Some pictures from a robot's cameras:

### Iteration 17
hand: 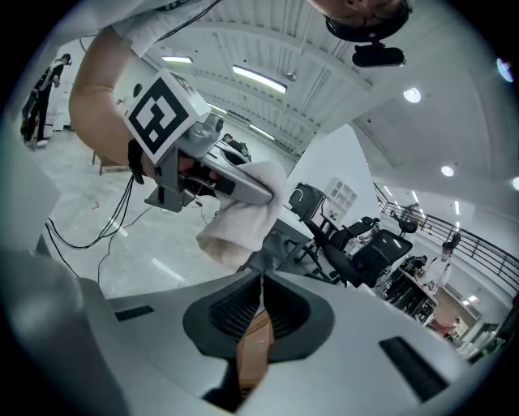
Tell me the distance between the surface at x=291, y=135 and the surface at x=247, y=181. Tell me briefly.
Somewhere around 4607 mm.
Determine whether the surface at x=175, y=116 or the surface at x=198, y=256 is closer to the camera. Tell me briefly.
The surface at x=175, y=116 is in front.
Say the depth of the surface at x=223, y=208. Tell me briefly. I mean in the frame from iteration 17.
Roughly 161 mm from the viewpoint.
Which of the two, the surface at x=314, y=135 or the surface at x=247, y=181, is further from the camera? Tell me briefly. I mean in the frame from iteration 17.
The surface at x=314, y=135.

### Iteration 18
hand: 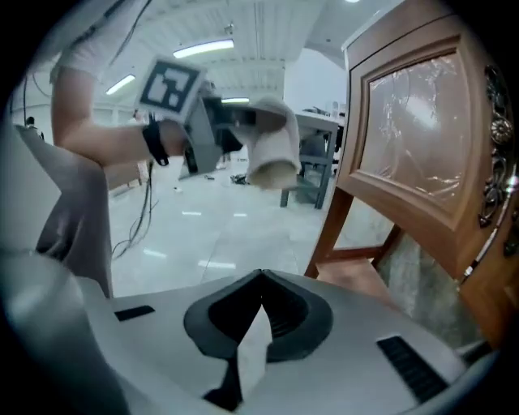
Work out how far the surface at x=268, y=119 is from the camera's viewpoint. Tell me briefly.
About 141 mm from the camera.
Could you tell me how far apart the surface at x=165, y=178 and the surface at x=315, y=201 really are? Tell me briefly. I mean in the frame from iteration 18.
Around 2211 mm, point to point.
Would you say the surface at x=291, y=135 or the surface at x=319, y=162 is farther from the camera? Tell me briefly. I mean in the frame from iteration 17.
The surface at x=291, y=135 lies farther out.
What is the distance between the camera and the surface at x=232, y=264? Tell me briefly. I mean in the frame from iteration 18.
It's 494 mm away.
